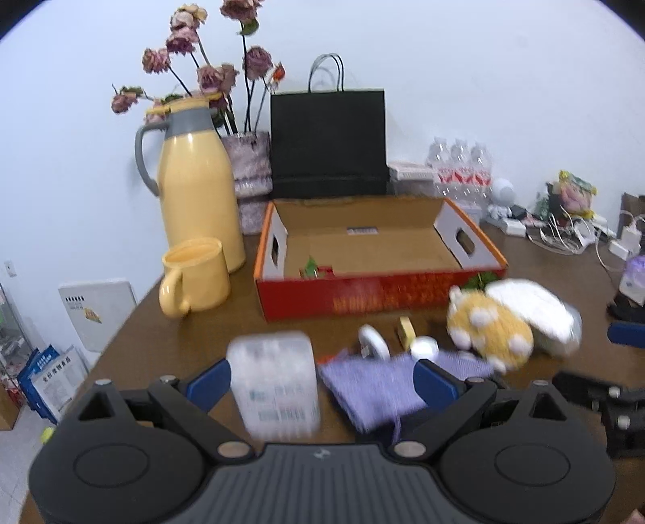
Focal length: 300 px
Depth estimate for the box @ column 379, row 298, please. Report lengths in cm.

36.9

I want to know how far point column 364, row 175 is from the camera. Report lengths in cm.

63.1

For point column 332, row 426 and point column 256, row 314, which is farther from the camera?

point column 256, row 314

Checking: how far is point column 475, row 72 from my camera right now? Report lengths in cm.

57.6

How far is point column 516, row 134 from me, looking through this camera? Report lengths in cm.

65.4

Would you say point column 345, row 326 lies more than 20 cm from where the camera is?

Yes

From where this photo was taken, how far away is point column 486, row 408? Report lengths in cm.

8.0

